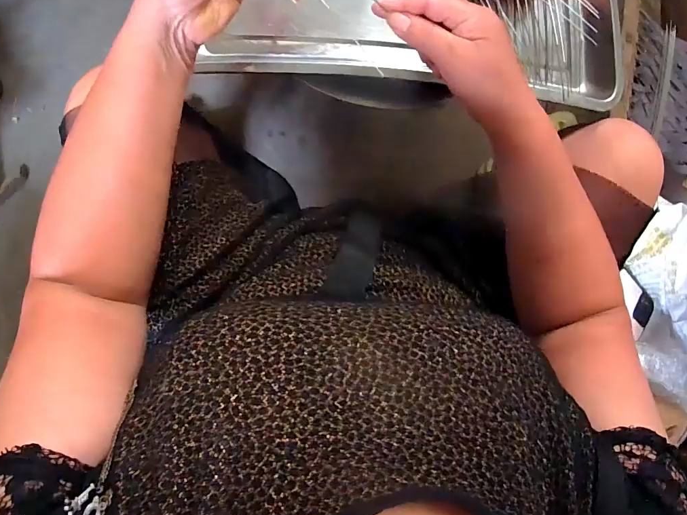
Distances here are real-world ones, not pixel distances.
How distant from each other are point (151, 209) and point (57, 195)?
7.0cm

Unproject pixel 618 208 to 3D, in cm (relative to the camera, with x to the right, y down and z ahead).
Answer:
(25.8, -3.8, 32.8)

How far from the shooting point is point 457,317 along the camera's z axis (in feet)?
0.81

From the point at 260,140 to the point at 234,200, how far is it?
17.04 inches

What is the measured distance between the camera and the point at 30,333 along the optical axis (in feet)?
0.69

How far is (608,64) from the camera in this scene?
37.6 centimetres

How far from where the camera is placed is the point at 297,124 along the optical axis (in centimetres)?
77.7

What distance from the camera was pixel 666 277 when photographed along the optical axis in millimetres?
542

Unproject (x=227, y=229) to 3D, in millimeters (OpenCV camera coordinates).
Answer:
(-106, -25, 372)

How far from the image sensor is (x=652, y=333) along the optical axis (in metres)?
0.59

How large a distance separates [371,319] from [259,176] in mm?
327

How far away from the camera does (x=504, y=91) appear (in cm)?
26.0

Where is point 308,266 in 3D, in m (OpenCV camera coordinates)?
(-0.030, 0.008, 0.363)

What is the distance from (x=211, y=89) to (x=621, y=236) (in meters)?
0.75

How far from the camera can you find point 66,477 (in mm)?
150

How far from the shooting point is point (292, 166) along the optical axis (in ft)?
2.60
